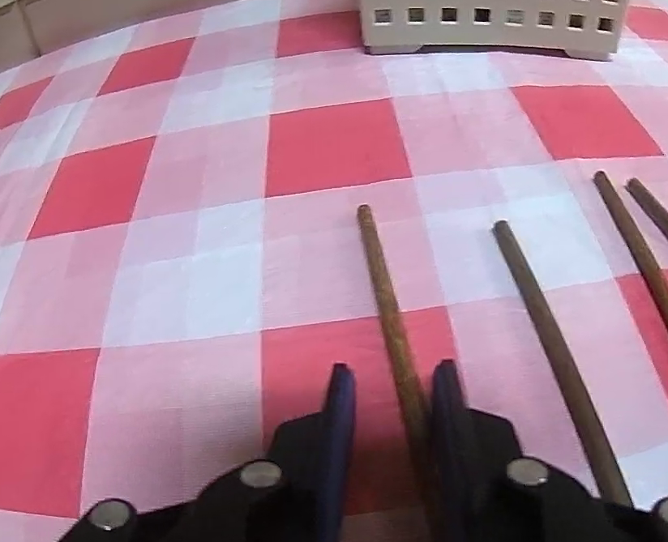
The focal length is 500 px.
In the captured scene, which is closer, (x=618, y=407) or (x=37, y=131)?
(x=618, y=407)

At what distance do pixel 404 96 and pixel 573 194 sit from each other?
93mm

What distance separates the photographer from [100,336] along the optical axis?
156mm

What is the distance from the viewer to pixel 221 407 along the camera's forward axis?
0.444 feet

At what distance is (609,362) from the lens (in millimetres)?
126

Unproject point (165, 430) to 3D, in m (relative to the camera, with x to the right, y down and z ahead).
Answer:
(-0.049, 0.045, 0.133)

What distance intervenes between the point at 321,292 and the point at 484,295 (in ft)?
0.164

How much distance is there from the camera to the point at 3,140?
0.256m

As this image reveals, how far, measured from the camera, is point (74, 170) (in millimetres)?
219

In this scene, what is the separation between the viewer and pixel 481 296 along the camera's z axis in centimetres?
14.7

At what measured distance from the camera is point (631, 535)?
0.064m

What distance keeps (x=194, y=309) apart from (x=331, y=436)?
0.263 ft

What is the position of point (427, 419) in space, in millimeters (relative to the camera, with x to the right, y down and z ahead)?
(24, 39, 125)

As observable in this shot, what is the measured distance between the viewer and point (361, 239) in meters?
0.167

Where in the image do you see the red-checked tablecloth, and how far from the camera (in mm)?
[113, 244], 182 mm

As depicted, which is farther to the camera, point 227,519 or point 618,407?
point 618,407

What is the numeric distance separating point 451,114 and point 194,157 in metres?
0.114

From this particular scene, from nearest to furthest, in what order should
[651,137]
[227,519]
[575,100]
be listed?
[227,519] < [651,137] < [575,100]
